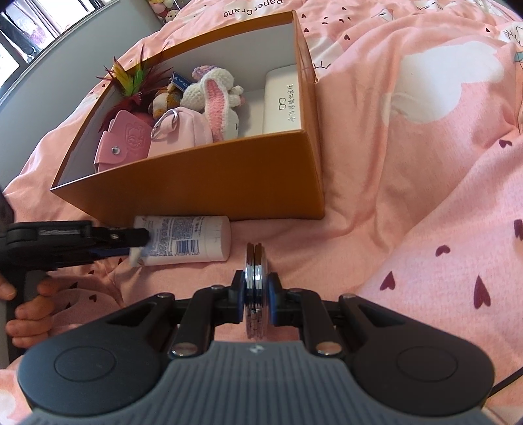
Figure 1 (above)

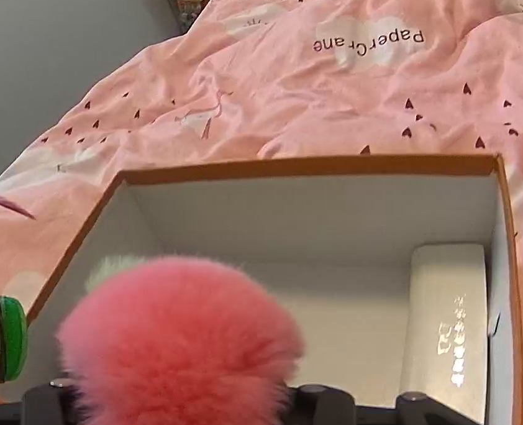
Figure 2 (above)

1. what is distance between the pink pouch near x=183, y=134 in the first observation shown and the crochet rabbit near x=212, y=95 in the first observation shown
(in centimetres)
It comes to 6.2cm.
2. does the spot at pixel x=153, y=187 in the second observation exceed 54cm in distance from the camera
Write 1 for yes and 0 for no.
0
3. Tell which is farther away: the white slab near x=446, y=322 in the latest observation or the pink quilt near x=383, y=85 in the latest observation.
Probably the pink quilt.
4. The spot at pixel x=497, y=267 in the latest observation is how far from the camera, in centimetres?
Roughly 28.7cm.
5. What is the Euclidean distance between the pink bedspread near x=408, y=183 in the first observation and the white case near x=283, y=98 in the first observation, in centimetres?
Close to 17.7cm.
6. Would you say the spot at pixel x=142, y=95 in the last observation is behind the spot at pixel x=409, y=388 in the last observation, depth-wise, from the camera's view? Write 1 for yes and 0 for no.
1
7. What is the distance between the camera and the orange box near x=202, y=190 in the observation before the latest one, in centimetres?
Looks like 19.7cm.
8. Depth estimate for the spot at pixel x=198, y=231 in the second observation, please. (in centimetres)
41.4cm, roughly.
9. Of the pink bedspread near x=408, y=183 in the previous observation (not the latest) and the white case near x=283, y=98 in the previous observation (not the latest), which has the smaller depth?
the pink bedspread
